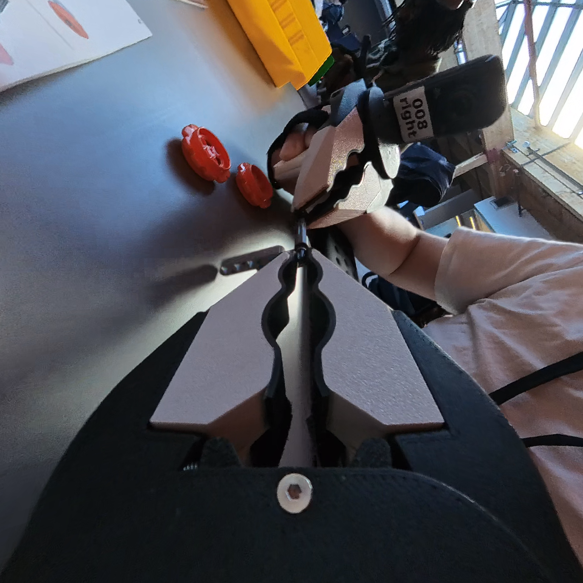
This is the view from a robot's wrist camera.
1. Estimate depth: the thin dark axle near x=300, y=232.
The image puts the thin dark axle near x=300, y=232 at a depth of 159mm.
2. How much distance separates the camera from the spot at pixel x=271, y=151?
In camera coordinates, the spot at pixel x=271, y=151 has a depth of 263mm.
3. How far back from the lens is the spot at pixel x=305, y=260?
The camera is separated from the spot at pixel x=305, y=260 by 133mm.
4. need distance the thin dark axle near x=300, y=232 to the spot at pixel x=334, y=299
Going straight from the thin dark axle near x=300, y=232 to the spot at pixel x=334, y=299 covers 69mm.
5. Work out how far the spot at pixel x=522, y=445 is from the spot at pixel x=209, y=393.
Measured in 3D, the distance from the spot at pixel x=522, y=445 to the spot at pixel x=209, y=393 is 66mm.
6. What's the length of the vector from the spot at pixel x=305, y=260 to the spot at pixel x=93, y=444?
Measured in 3D, the distance from the spot at pixel x=305, y=260 to the spot at pixel x=93, y=444 is 94mm.
